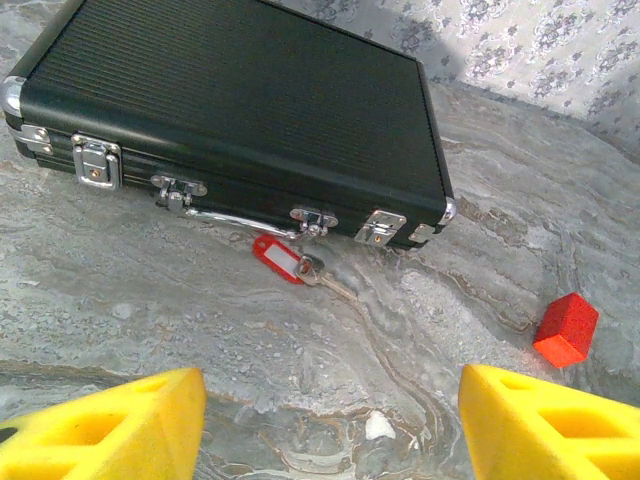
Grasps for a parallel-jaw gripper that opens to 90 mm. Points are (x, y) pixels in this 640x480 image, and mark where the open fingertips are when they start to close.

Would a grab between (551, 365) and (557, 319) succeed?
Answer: No

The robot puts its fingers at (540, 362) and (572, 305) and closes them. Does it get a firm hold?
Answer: Yes

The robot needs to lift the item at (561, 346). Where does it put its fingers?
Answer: [[537, 359], [559, 294]]

